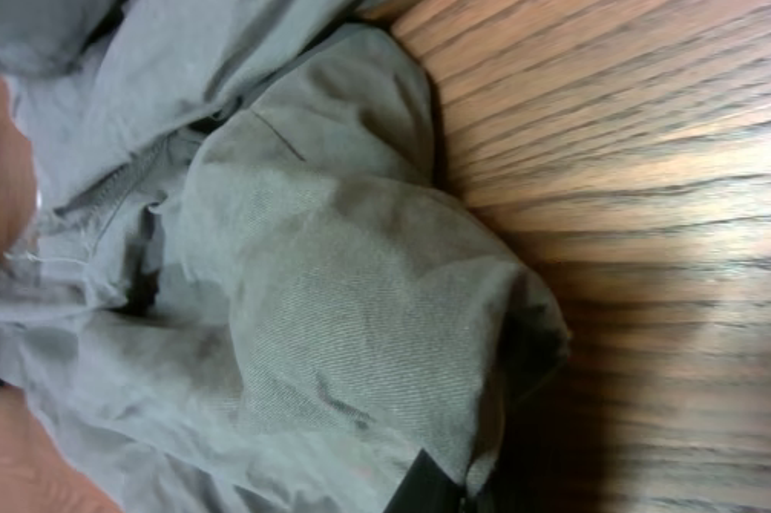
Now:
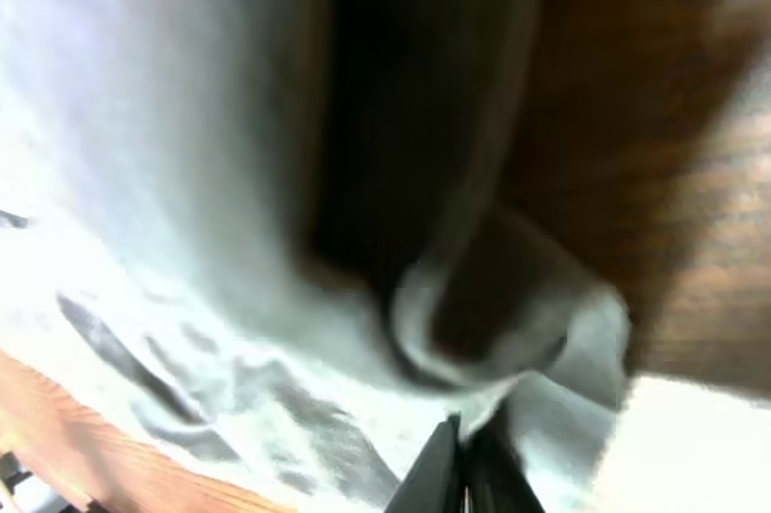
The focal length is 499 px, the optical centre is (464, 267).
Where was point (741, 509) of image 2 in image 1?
out of view
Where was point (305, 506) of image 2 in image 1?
out of view
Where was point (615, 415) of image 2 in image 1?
out of view
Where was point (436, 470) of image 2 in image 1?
on the gripper
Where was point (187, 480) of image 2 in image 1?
out of view
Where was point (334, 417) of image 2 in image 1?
out of view
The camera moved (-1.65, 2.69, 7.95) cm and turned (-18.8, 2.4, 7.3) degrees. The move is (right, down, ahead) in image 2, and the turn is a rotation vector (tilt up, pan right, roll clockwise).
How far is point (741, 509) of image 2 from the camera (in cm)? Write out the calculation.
Match in image 1: out of view, so can't triangulate
Depth by eye ~ 9.5 cm
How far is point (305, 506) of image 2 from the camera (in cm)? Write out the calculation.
Match in image 1: out of view, so can't triangulate
Depth by eye ~ 20.3 cm
